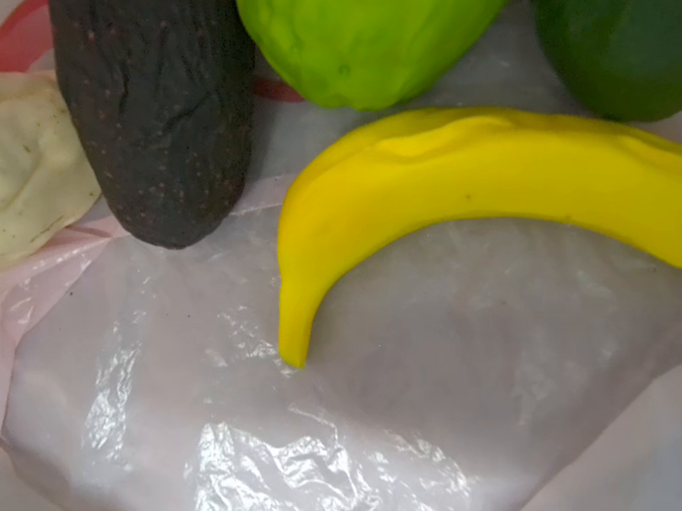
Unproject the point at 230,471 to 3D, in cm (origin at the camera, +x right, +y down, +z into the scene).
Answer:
(-4.1, 7.5, 16.2)

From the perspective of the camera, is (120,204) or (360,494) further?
(360,494)

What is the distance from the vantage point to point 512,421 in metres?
0.145

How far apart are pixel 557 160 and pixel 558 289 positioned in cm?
4.4

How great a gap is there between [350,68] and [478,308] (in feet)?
0.257

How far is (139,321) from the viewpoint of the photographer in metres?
0.170

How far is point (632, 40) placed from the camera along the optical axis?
11.0 cm

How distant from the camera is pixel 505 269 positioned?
14.7 centimetres

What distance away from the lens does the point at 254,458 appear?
160 mm

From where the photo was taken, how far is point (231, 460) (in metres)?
0.162

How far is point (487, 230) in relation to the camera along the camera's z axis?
14.9cm

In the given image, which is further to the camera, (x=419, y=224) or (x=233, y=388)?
(x=233, y=388)

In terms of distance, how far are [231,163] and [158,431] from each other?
0.100 metres

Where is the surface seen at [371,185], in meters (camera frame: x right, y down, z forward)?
(0.008, -0.017, 0.126)

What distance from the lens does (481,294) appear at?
0.486ft

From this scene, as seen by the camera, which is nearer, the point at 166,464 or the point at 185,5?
the point at 185,5

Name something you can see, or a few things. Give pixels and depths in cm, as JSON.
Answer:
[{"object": "yellow banana", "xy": [507, 190], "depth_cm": 12.3}, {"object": "dark avocado", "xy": [151, 68], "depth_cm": 11.7}]

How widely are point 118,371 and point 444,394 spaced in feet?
0.398
